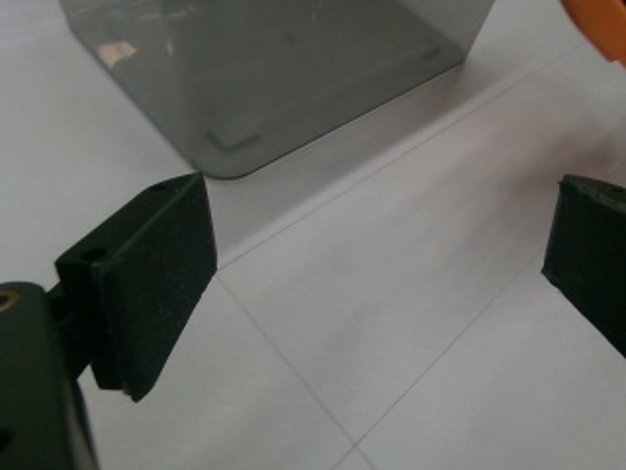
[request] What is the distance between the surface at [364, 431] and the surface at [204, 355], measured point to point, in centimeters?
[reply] 6.9cm.
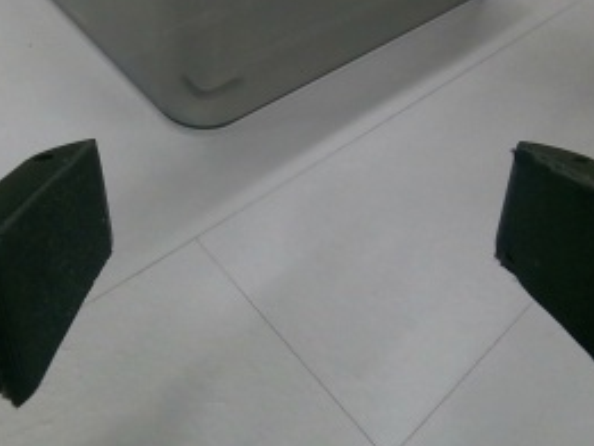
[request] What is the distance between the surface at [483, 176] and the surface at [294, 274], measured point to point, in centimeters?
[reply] 9.7cm.
